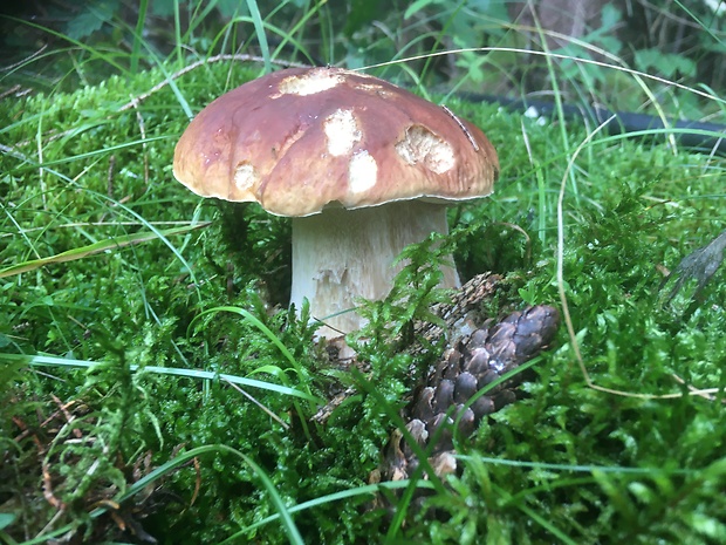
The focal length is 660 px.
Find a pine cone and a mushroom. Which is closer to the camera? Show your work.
Pine cone: at (465, 385), depth ≈ 23.7 cm
Mushroom: at (337, 176), depth ≈ 27.5 cm
Compare the depths: 23.7 < 27.5
Closer to the camera: pine cone
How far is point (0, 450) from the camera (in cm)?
22.1
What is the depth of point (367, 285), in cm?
33.5
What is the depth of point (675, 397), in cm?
21.4
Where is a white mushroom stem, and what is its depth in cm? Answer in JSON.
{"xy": [357, 257], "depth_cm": 33.4}
